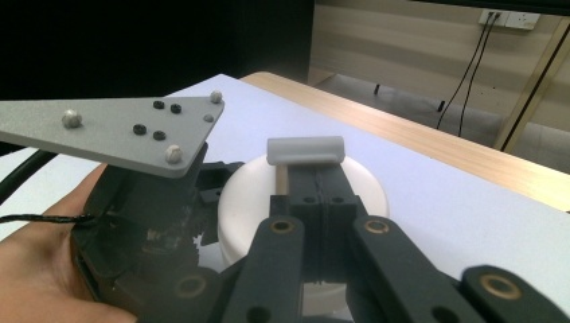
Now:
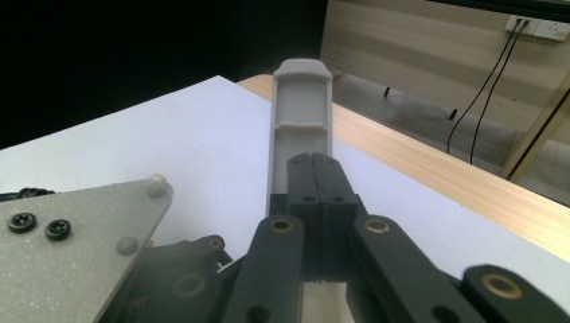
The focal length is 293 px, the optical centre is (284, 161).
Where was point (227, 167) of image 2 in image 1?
[237, 142]
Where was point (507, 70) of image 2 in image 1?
[484, 60]
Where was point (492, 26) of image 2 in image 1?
[467, 20]
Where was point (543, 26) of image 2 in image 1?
[513, 17]
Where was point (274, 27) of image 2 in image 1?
[266, 32]
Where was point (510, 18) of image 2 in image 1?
[482, 11]
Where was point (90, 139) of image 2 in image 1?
hidden
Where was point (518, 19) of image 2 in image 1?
[490, 12]
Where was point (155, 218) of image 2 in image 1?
[219, 111]
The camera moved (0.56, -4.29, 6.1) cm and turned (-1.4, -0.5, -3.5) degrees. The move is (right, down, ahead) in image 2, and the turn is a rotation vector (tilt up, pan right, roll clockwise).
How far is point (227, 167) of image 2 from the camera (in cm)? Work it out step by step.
Match in image 1: (237, 142)
Lens distortion: small
Without the rotation = (237, 142) rotated by (1.4, 0.5, 3.5) degrees = (241, 132)
Disparity in y = 132 - 167 = -35 px
Pixels from centre = 132 - 161 = -29 px
Depth = (focal length · move down - pixels from centre · move ahead) / disparity = (293 · (-4.29) - (-29) · 6.1) / (-35) = (-1256.97 - (-176.9)) / (-35) = -1080.07 / (-35) = 30.9 cm
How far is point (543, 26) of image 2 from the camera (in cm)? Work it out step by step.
Match in image 1: (513, 17)
Lens distortion: small
Without the rotation = (513, 17) rotated by (1.4, 0.5, 3.5) degrees = (529, 22)
Disparity in x = 529 - 543 = -14 px
Pixels from centre = 529 - 284 = 245 px
Depth = (focal length · move right - pixels from centre · move ahead) / disparity = (293 · 0.56 - 245 · 6.1) / (-14) = (164.08 - 1494.5) / (-14) = -1330.42 / (-14) = 95.0 cm
